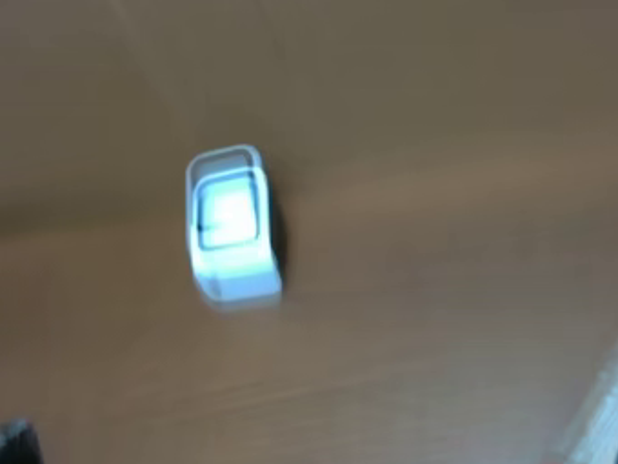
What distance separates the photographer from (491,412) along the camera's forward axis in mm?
486

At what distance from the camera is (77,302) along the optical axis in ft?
2.410

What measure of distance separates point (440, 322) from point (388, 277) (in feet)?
0.262

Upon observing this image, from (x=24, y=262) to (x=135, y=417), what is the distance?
0.346 metres

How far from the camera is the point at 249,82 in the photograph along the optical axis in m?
0.631

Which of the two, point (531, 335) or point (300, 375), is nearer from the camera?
point (531, 335)

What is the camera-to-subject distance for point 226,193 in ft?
2.101

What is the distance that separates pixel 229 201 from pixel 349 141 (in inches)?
6.16

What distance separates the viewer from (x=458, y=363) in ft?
1.715

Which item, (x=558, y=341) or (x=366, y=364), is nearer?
(x=558, y=341)

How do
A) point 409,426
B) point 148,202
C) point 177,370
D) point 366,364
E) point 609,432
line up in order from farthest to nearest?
point 148,202
point 177,370
point 366,364
point 409,426
point 609,432

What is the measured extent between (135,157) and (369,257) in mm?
324

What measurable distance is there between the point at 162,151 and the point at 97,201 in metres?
0.152

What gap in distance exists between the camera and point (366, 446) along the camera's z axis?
1.641ft

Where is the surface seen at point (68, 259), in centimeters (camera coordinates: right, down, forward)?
(-32.2, 3.7, 79.8)

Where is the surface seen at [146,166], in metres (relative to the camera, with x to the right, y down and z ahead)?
(-0.204, -0.082, 0.751)

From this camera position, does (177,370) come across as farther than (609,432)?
Yes

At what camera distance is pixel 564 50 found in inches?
22.09

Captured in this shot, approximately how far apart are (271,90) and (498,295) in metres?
0.317

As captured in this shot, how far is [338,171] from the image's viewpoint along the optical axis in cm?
72.3

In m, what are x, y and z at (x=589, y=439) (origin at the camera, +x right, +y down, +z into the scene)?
(0.192, 0.142, 0.395)

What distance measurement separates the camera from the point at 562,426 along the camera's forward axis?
45.9 cm

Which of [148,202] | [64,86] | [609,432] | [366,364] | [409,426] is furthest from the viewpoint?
[148,202]
